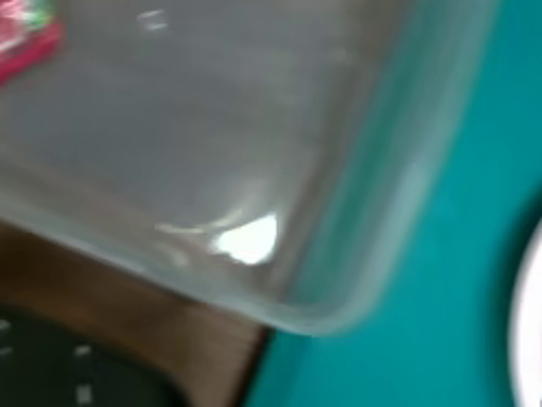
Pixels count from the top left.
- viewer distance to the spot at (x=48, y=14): 10.4 inches
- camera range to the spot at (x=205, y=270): 11.3 inches
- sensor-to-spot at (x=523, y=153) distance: 12.3 inches
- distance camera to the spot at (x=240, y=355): 11.5 inches
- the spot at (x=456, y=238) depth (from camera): 12.0 inches
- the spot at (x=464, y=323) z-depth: 12.0 inches
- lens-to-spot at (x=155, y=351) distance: 11.3 inches
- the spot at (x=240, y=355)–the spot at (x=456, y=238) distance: 4.0 inches
